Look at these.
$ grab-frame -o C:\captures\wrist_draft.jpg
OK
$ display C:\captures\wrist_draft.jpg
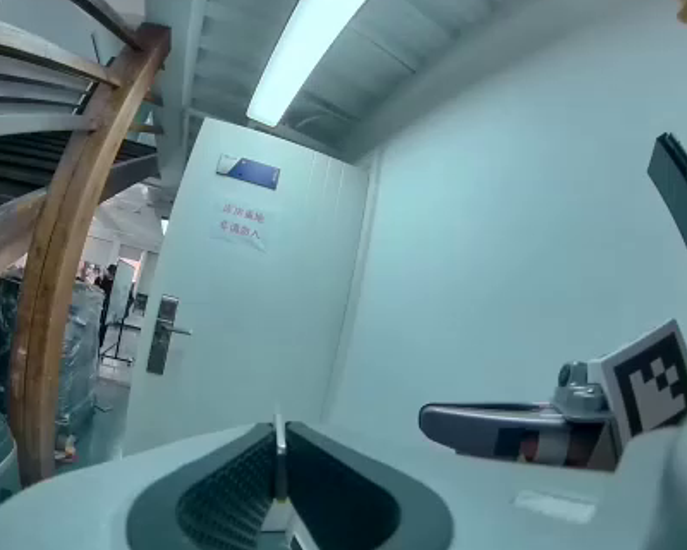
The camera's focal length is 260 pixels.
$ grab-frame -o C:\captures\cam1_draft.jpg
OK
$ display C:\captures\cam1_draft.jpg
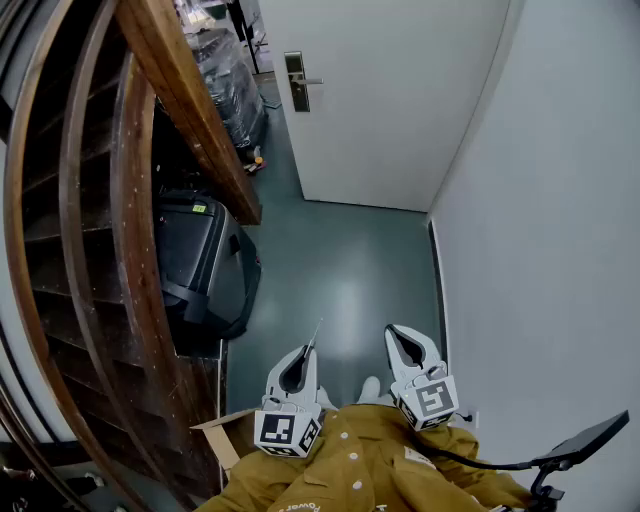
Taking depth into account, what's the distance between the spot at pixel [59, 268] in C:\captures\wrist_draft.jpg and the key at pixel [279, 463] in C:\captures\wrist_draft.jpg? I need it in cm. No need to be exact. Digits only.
99
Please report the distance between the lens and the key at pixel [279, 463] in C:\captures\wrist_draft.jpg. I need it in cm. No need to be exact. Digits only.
9
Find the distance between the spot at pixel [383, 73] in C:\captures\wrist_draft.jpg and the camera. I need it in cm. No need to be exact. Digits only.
131
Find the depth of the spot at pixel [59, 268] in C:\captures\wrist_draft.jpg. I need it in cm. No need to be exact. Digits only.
52
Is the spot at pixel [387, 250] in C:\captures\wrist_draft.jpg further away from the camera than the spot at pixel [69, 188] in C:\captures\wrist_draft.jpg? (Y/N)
Y
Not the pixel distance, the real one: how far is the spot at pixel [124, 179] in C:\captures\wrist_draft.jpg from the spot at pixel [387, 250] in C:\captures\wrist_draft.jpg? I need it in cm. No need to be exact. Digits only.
162
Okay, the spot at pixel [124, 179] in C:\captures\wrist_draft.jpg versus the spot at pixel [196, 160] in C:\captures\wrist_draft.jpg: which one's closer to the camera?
spot at pixel [196, 160] in C:\captures\wrist_draft.jpg
